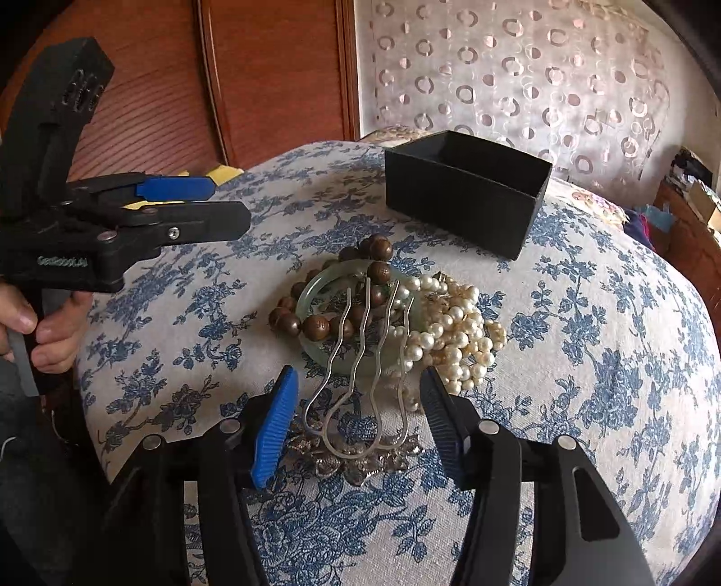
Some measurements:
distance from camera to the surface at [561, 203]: 0.256 m
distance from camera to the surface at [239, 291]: 0.183 m
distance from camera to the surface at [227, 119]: 0.686 m
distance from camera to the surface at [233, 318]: 0.167 m
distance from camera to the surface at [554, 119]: 1.194 m
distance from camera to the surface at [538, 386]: 0.123 m
